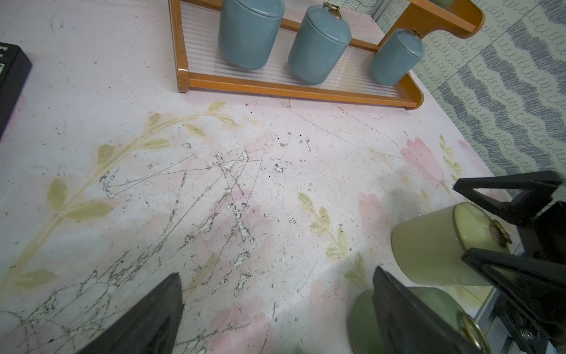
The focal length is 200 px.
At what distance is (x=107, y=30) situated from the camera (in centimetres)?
24.8

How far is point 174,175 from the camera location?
20.4cm

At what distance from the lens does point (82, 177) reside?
0.173 metres

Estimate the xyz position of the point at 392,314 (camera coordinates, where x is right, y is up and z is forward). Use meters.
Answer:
(0.047, -0.055, 0.082)

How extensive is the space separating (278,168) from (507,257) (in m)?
0.224

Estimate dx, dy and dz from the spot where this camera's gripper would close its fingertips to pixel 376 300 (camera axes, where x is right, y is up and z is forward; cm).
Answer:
(4.6, -0.7, -0.1)

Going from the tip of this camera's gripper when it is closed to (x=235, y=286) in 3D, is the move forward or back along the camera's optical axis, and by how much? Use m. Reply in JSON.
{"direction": "forward", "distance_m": 0.086}

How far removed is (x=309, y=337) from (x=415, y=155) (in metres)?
0.367

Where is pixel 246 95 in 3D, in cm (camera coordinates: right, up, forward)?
(-4.8, 10.5, 29.1)

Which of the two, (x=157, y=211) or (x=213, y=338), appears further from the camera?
(x=157, y=211)

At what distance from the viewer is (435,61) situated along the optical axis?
2.021 ft

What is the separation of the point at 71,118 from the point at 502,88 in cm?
85.2

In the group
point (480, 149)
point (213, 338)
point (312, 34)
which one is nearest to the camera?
point (213, 338)

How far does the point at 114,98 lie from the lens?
0.214m

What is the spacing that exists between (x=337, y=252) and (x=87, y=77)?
0.333 metres

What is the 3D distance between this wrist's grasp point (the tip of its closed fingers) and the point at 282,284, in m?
0.116

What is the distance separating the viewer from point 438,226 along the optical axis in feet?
0.735

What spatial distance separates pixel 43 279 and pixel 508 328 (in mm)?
531

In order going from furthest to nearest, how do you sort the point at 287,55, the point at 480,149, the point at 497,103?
the point at 480,149, the point at 497,103, the point at 287,55

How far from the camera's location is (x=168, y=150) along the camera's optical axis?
212 mm

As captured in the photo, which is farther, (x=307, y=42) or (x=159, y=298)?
(x=307, y=42)

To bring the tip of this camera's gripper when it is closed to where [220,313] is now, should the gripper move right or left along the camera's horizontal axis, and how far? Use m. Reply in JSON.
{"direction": "left", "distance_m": 0.050}

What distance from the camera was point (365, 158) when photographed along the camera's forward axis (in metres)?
0.332

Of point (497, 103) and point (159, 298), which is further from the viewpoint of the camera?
point (497, 103)

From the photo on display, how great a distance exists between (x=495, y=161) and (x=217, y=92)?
741 mm

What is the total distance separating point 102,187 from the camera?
0.176 meters

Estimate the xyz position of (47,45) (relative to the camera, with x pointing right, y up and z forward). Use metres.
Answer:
(-0.248, 0.126, 0.212)
